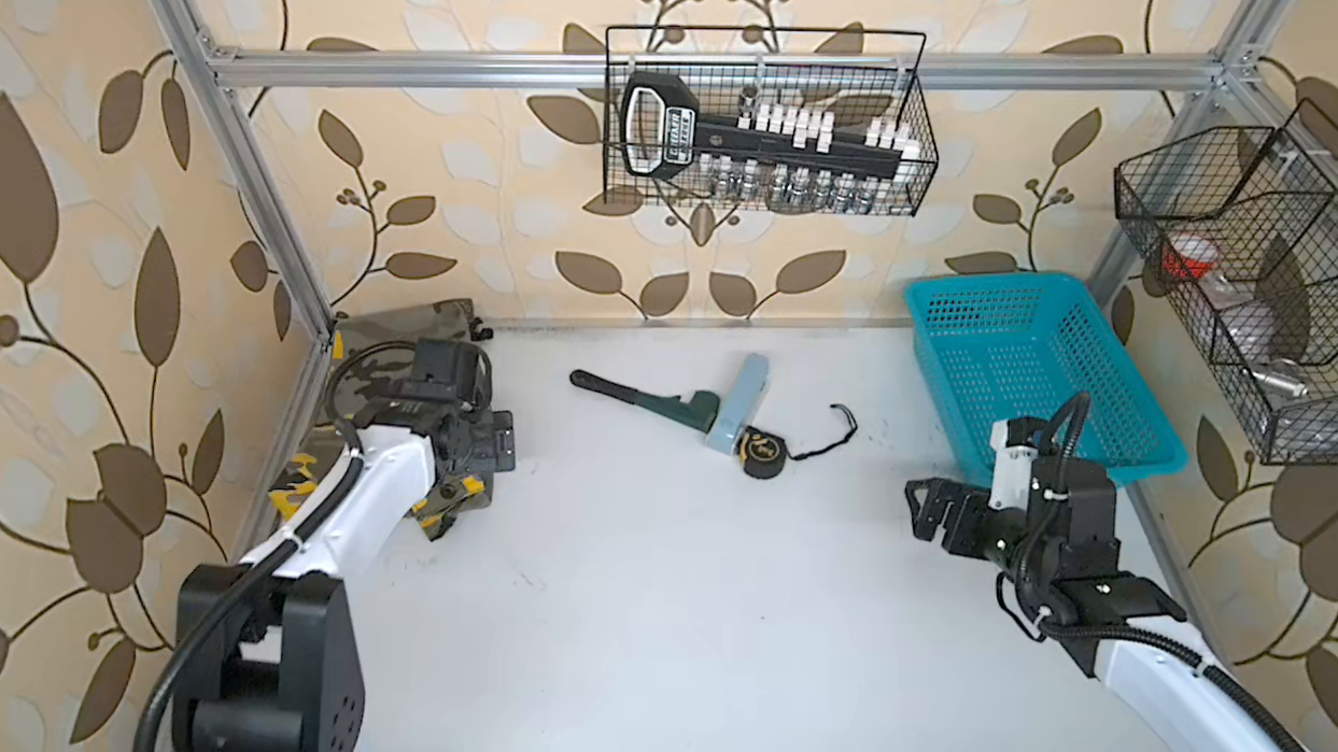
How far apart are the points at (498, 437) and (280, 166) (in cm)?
52.1
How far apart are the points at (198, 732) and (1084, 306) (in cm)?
114.7
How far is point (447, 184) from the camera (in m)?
1.07
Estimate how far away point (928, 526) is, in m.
0.79
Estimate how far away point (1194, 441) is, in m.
1.01
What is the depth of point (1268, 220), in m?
0.84
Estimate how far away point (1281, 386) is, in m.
0.74
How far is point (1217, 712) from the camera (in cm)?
50.0
